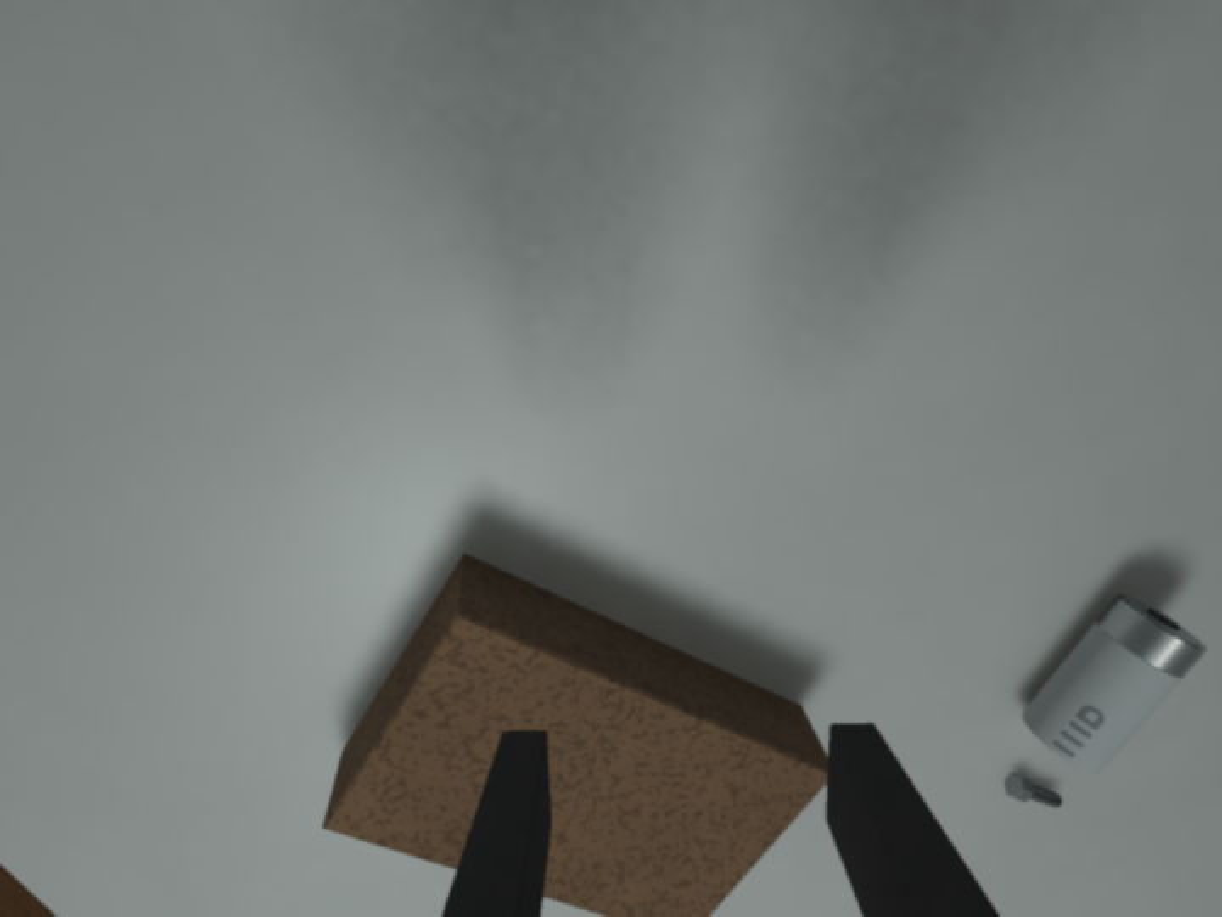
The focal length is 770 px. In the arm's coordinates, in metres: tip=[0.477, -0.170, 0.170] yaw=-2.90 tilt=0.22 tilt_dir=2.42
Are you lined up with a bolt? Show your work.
Bolt: at (1025, 788)
Spot straight below the gripper: (618, 527)
Offset right in the image ≈ 0.136 m
Offset up in the image ≈ -0.111 m
Image right, in the arm's axes = (cos(yaw), sin(yaw)) = (cos(-2.90), sin(-2.90)) = (-0.971, -0.239)
Image up, in the arm's axes = (-sin(yaw), cos(yaw)) = (0.239, -0.971)
Move = offset right * image right + offset up * image up = 0.136 * (-0.971, -0.239) + (-0.111) * (0.239, -0.971) = (-0.159, 0.075) m
New position = tip + move = (0.477, -0.170) + (-0.159, 0.075) = (0.318, -0.095) m
Distance to move = sqrt((-0.159)^2 + 0.075^2) = 0.176 m
Lined up (within 0.02 m)? 0.176 >= 0.02, so no
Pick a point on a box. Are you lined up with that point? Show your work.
Box: at (622, 737)
Spot straight below the gripper: (618, 527)
Offset right in the image ≈ -0.004 m
Offset up in the image ≈ -0.046 m
Image right, in the arm's axes = (cos(yaw), sin(yaw)) = (cos(-2.90), sin(-2.90)) = (-0.971, -0.239)
Image up, in the arm's axes = (-sin(yaw), cos(yaw)) = (0.239, -0.971)
Move = offset right * image right + offset up * image up = -0.004 * (-0.971, -0.239) + (-0.046) * (0.239, -0.971) = (-0.007, 0.046) m
New position = tip + move = (0.477, -0.170) + (-0.007, 0.046) = (0.470, -0.124) m
Distance to move = sqrt((-0.007)^2 + 0.046^2) = 0.047 m
Lined up (within 0.02 m)? 0.047 >= 0.02, so no
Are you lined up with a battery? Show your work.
Battery: at (1112, 683)
Spot straight below the gripper: (618, 527)
Offset right in the image ≈ 0.143 m
Offset up in the image ≈ -0.055 m
Image right, in the arm's axes = (cos(yaw), sin(yaw)) = (cos(-2.90), sin(-2.90)) = (-0.971, -0.239)
Image up, in the arm's axes = (-sin(yaw), cos(yaw)) = (0.239, -0.971)
Move = offset right * image right + offset up * image up = 0.143 * (-0.971, -0.239) + (-0.055) * (0.239, -0.971) = (-0.152, 0.019) m
New position = tip + move = (0.477, -0.170) + (-0.152, 0.019) = (0.325, -0.151) m
Distance to move = sqrt((-0.152)^2 + 0.019^2) = 0.153 m
Lined up (within 0.02 m)? 0.153 >= 0.02, so no
